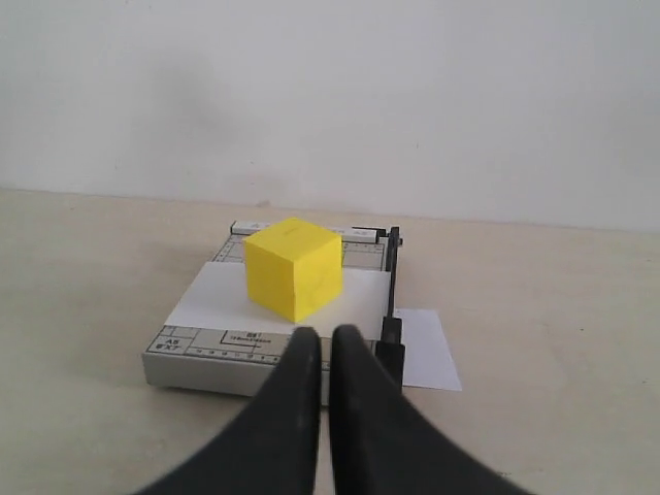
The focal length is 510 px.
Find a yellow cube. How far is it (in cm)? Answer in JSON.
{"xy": [294, 255], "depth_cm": 40.1}
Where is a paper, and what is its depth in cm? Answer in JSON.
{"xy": [429, 368], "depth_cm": 42.4}
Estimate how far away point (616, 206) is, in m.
0.62
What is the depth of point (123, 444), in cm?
36.3
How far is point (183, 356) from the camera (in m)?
0.39
